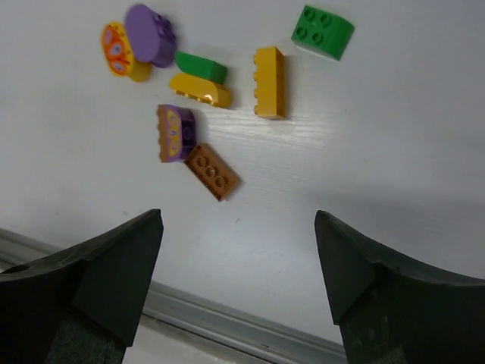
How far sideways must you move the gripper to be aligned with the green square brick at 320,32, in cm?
7.0 right
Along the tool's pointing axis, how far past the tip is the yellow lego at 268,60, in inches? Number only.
7.2
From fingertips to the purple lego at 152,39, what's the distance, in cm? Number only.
25.7
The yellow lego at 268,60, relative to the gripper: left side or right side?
right
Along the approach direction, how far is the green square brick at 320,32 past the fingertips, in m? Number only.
0.194
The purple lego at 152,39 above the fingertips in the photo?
yes
